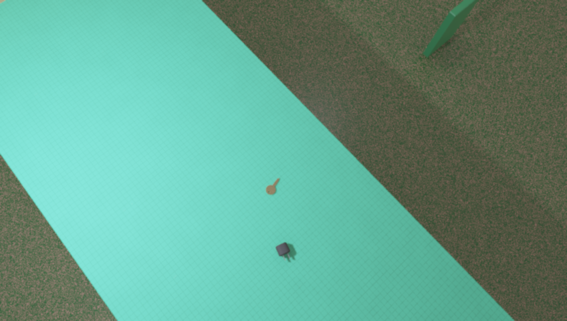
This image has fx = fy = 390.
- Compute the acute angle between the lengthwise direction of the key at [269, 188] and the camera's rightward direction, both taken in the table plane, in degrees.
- Around 72°
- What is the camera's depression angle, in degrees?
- Around 71°
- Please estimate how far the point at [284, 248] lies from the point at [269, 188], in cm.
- Around 17.0 cm
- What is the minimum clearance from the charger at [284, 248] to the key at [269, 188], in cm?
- Around 13.4 cm
